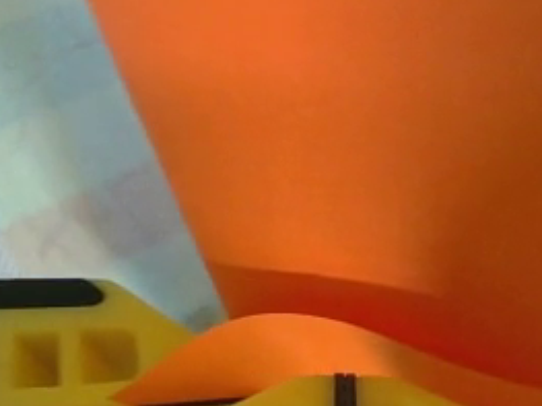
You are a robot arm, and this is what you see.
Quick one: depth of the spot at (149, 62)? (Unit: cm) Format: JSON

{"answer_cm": 11.7}

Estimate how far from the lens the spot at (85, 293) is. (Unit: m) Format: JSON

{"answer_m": 0.155}

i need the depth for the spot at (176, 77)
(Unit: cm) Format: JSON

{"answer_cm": 11.4}

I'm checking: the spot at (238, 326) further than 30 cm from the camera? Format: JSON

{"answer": false}

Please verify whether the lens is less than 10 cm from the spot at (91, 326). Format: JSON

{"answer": false}

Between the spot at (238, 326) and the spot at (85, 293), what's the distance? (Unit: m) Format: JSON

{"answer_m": 0.043}

